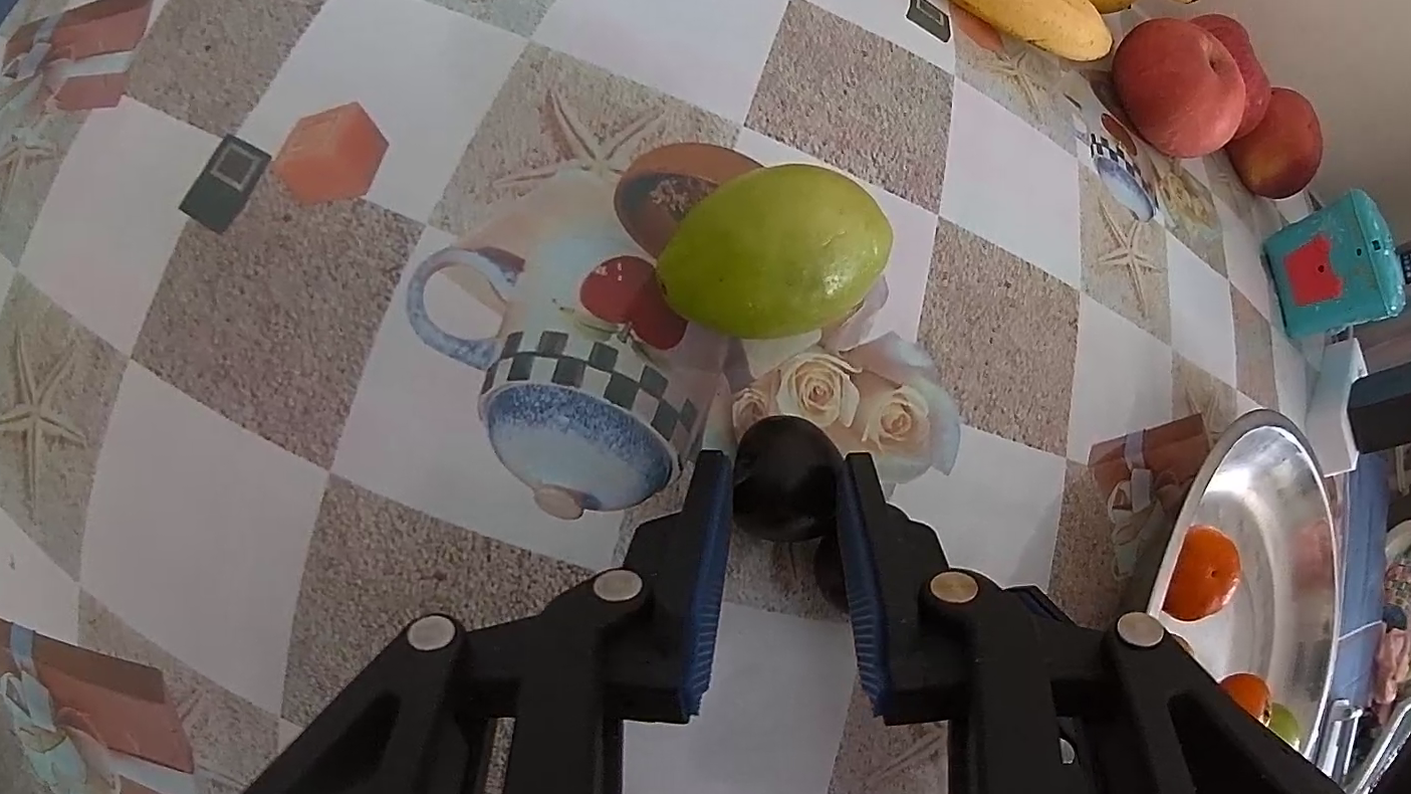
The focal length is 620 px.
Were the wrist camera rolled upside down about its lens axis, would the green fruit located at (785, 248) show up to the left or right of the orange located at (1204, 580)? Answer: Right
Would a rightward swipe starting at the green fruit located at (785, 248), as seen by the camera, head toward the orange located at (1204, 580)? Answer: Yes
